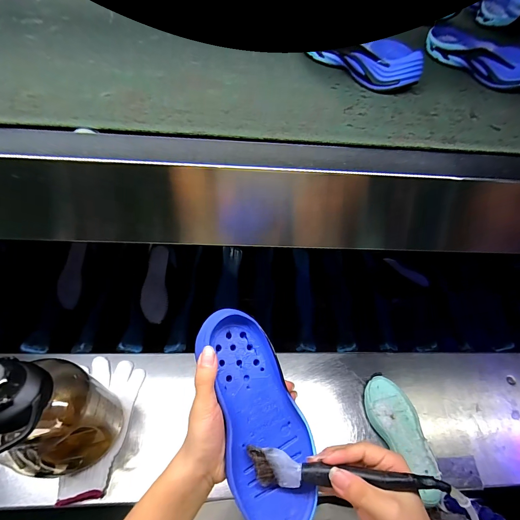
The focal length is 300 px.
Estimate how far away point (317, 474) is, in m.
0.252
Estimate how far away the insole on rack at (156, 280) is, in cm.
66.9
